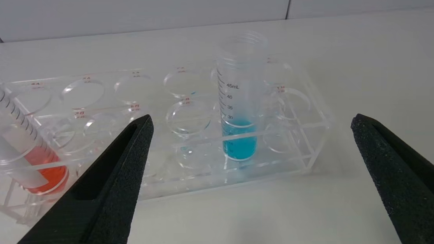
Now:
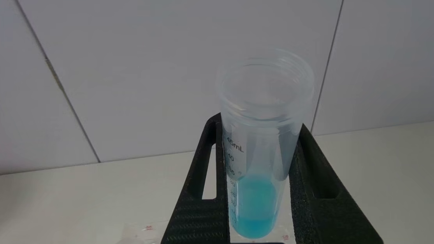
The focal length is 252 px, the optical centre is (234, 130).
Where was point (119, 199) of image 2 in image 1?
[27, 80]
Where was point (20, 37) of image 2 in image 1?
out of view
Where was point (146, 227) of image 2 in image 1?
[63, 111]
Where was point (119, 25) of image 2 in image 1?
out of view
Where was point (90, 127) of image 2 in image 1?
out of view
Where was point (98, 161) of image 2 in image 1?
[0, 41]
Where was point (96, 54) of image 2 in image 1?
out of view
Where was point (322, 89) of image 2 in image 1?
out of view
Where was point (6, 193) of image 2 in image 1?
out of view
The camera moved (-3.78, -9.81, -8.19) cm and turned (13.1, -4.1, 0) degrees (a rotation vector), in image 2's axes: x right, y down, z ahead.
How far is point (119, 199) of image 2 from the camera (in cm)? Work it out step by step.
Same point in image 1: (27, 80)
Lens distortion: small
Corrected for the turn = (27, 80) rotated by (-13.1, 4.1, 0) degrees = (59, 139)
Shift in x = 59 - 119 = -60 px
Pixels from centre = 59 - 234 = -175 px
Depth = (focal length * move right - pixels from centre * move ahead) / shift = (252 * (-3.78) - (-175) * (-8.19)) / (-60) = (-952.56 - 1433.25) / (-60) = -2385.81 / (-60) = 39.8 cm
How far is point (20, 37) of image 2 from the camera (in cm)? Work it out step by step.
Same point in image 1: out of view, so can't triangulate
Depth by eye: about 29.9 cm
